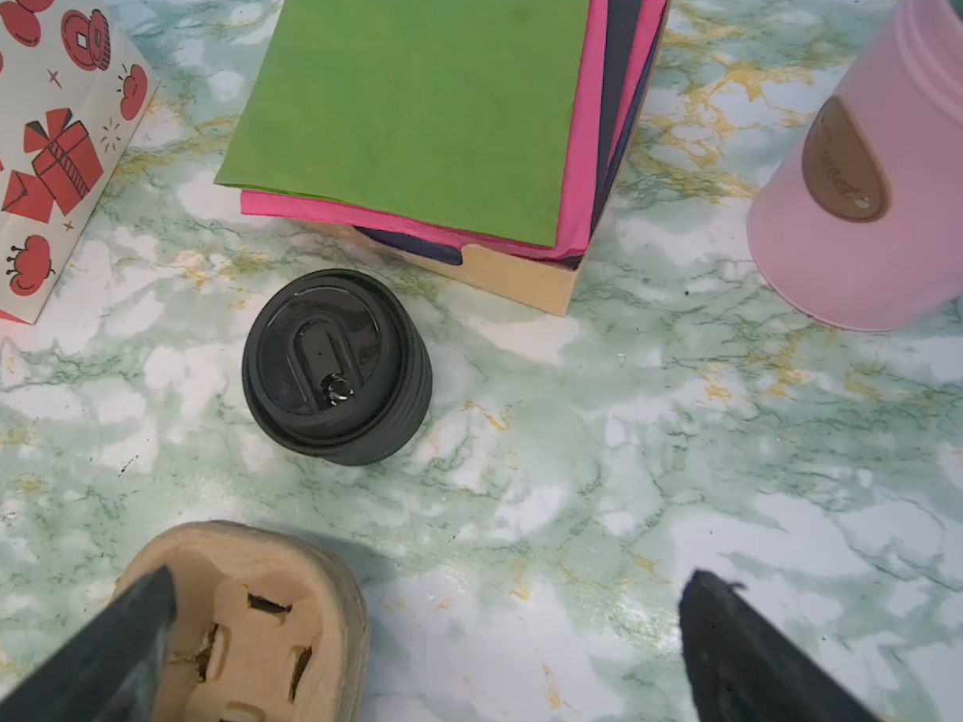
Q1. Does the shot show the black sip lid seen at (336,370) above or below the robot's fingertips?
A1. Above.

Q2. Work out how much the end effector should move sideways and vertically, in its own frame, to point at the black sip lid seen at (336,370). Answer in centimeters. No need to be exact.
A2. Left: 4 cm; down: 5 cm.

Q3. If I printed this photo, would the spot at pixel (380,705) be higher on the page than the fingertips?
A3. No.

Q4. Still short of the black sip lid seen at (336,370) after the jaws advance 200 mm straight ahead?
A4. No.

